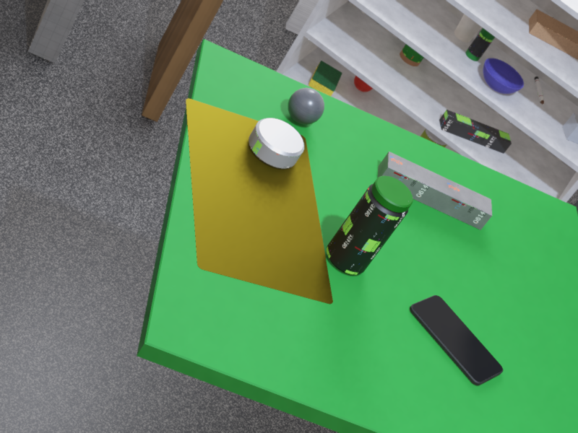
3D distance between the box @ <438, 191> and the can @ <276, 143>:
0.3 m
camera-to-phone @ <456, 340> distance:
1.9 m
range the phone @ <456, 340> to the ball @ <305, 106>:
0.5 m
range to the box @ <438, 191>:
2.2 m
depth of the ball @ <305, 106>:
2.1 m
camera range to the can @ <276, 143>:
2.0 m
distance camera to the point at <302, 107>:
2.1 m
